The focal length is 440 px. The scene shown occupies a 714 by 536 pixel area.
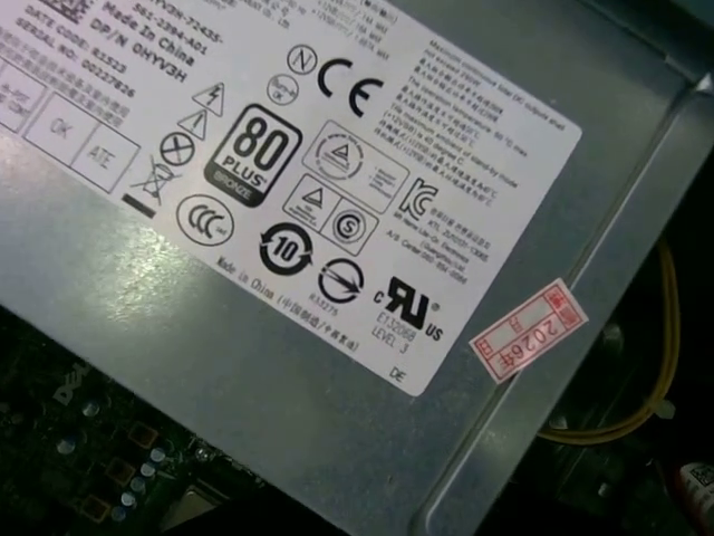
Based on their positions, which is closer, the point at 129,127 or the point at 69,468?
the point at 129,127

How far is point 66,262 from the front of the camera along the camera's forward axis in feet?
0.19

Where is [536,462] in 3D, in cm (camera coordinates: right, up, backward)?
(8.6, -9.1, -21.0)

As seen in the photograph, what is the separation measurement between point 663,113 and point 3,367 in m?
0.25

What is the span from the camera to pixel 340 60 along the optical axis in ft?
0.19

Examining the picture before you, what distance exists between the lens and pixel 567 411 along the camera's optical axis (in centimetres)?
21.3

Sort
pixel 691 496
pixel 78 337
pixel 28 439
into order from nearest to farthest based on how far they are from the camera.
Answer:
pixel 78 337, pixel 691 496, pixel 28 439

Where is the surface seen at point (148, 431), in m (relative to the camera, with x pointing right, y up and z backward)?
(-0.090, -0.068, -0.190)

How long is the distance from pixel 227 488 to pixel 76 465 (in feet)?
0.22

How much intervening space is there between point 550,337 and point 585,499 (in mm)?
195

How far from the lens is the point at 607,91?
60mm

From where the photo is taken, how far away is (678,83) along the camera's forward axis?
2.38 inches

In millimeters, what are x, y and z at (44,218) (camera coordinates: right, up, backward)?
(-41, 7, -57)

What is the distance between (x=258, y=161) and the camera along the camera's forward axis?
0.191 feet

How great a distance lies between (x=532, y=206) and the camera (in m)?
0.06

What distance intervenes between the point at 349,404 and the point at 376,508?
14 mm

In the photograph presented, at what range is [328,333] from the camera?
2.27 inches

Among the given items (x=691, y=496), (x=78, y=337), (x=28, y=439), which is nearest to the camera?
(x=78, y=337)

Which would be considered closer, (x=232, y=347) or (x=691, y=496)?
(x=232, y=347)

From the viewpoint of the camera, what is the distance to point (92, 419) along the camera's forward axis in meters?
0.19

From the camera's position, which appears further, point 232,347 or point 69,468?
point 69,468

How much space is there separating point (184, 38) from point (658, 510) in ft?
0.86

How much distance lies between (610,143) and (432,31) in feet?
0.09
